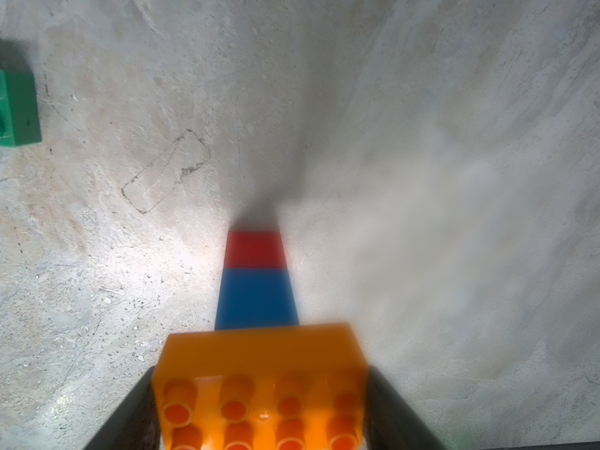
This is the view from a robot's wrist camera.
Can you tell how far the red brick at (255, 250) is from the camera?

15.7 cm

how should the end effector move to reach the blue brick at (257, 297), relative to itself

0.1 cm left; 0.4 cm up; 3.6 cm forward

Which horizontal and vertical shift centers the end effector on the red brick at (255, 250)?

0.2 cm left; 0.4 cm up

